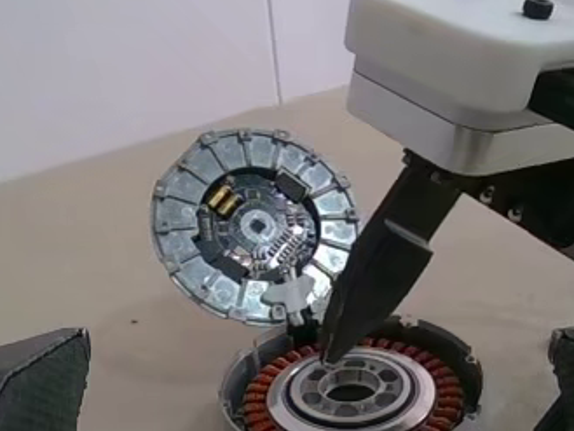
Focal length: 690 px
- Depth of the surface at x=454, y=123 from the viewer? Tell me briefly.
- The camera sees the surface at x=454, y=123 at a depth of 13.4 cm.
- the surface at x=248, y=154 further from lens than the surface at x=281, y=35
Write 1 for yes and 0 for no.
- 0
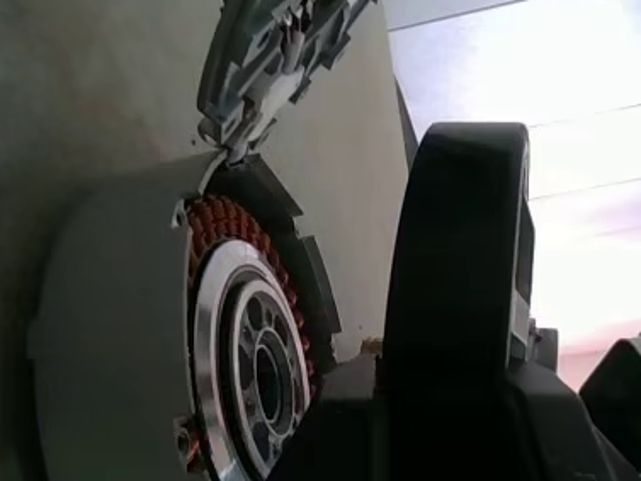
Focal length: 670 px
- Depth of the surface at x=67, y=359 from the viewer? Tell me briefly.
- The camera sees the surface at x=67, y=359 at a depth of 10.4 cm.
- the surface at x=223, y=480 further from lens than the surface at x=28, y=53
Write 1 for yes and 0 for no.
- 0
